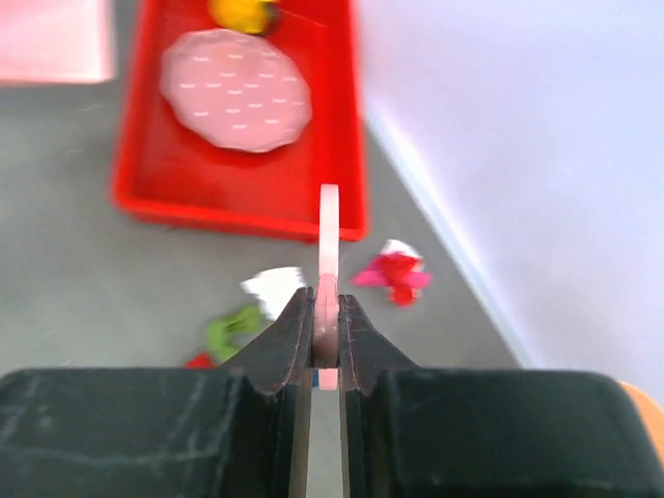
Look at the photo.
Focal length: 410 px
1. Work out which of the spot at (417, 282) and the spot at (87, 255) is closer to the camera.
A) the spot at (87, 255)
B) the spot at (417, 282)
A) the spot at (87, 255)
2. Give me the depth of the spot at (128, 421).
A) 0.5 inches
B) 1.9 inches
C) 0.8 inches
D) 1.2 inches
D) 1.2 inches
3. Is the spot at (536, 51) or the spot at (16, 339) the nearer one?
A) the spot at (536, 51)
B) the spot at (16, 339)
B) the spot at (16, 339)
